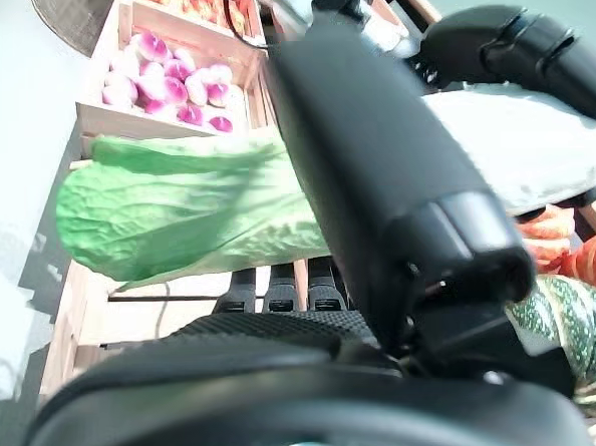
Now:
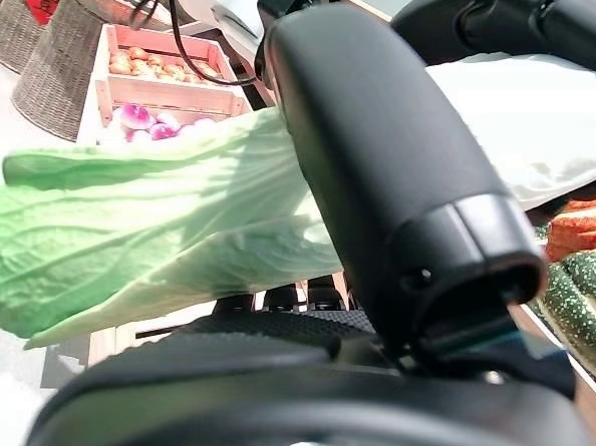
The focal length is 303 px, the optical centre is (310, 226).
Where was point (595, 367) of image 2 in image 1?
hidden
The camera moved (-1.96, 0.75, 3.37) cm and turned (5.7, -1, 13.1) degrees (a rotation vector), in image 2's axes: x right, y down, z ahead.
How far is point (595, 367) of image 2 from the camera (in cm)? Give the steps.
Match in image 1: hidden, so can't triangulate
Depth ≈ 26.0 cm
